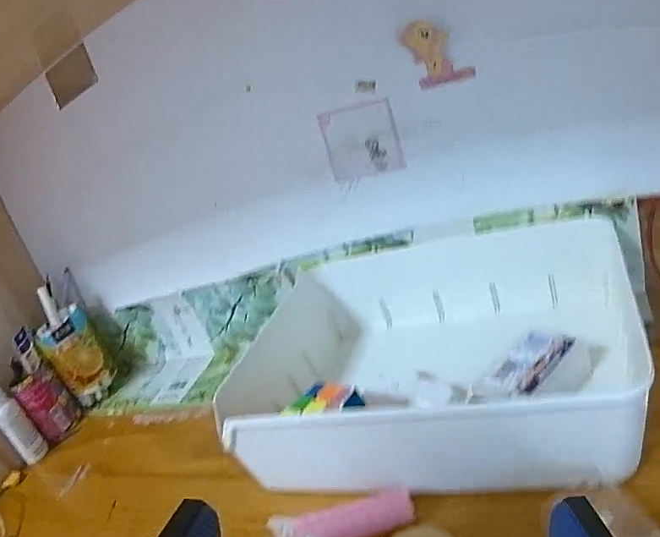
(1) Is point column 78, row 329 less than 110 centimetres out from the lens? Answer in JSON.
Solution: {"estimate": true}
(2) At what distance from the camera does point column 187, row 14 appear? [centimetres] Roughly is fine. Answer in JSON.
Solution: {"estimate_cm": 47}
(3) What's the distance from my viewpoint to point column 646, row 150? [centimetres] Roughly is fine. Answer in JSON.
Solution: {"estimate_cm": 39}
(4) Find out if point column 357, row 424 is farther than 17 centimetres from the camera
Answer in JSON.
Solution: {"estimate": true}
